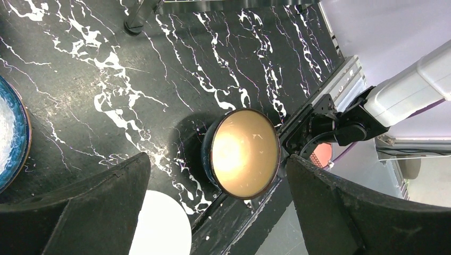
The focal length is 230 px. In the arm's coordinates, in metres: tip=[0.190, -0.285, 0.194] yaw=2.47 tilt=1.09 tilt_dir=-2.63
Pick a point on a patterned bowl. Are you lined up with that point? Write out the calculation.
Patterned bowl: pixel (14, 119)
Going straight down, the gripper lands at: (138, 153)
Error right in the image: about -0.112 m
Error up in the image: about 0.026 m
Image right, in the arm's axes = (cos(yaw), sin(yaw)) = (cos(2.47), sin(2.47)) = (-0.783, 0.622)
Image up, in the arm's axes = (-sin(yaw), cos(yaw)) = (-0.622, -0.783)
Move = error right * image right + error up * image up = -0.112 * (-0.783, 0.622) + 0.026 * (-0.622, -0.783) = (0.072, -0.090) m
Goal = tip + move = (0.190, -0.285) + (0.072, -0.090) = (0.262, -0.375) m
Distance to move = sqrt(0.072^2 + (-0.090)^2) = 0.115 m
Lined up (within 0.02 m)? 0.115 >= 0.02, so no
